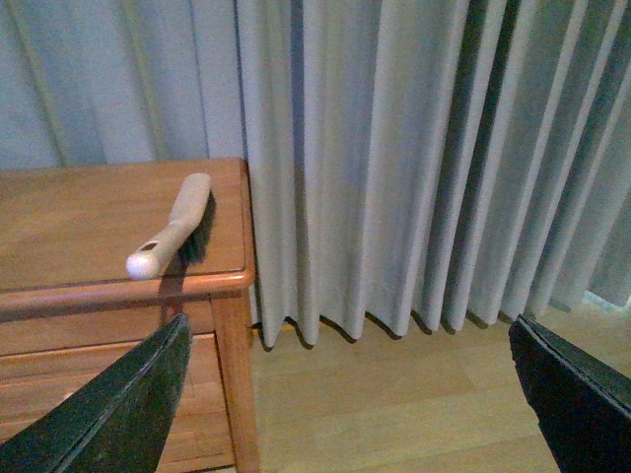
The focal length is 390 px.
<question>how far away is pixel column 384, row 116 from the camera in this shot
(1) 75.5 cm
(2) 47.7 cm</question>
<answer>(1)</answer>
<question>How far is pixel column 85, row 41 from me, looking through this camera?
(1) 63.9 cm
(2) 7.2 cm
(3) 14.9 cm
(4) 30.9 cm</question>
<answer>(1)</answer>
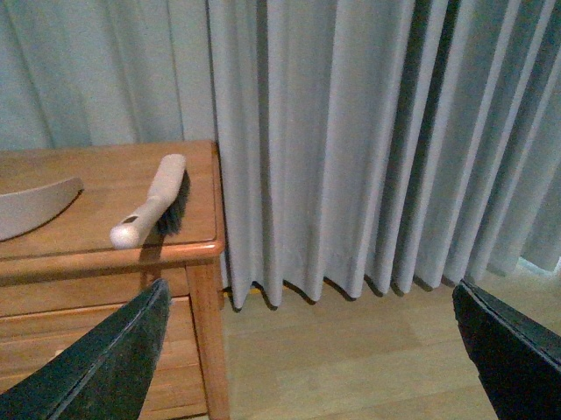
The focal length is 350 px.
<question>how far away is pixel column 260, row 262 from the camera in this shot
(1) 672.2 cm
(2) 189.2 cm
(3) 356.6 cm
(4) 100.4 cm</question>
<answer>(4)</answer>
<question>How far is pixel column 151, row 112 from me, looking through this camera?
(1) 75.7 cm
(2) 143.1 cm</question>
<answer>(1)</answer>
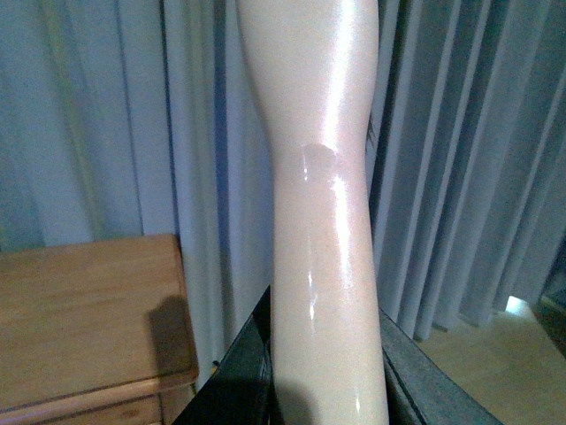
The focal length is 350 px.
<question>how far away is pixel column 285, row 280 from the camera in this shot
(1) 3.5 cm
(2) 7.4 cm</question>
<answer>(2)</answer>
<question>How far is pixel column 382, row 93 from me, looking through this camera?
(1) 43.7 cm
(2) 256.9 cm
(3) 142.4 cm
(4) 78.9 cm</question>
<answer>(4)</answer>
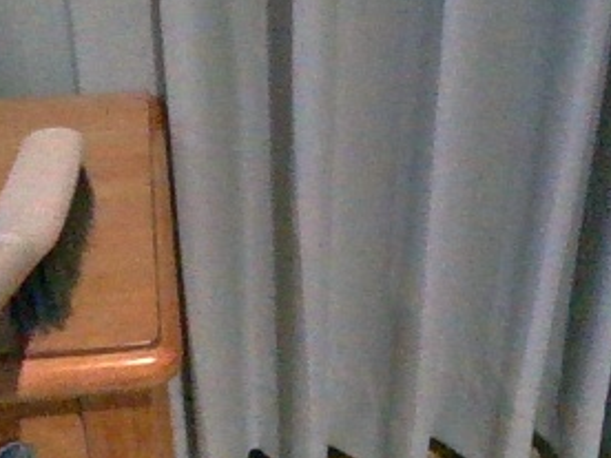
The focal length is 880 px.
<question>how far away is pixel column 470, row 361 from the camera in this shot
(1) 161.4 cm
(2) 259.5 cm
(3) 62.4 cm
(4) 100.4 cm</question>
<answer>(4)</answer>
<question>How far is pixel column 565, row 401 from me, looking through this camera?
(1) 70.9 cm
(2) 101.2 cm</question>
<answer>(2)</answer>
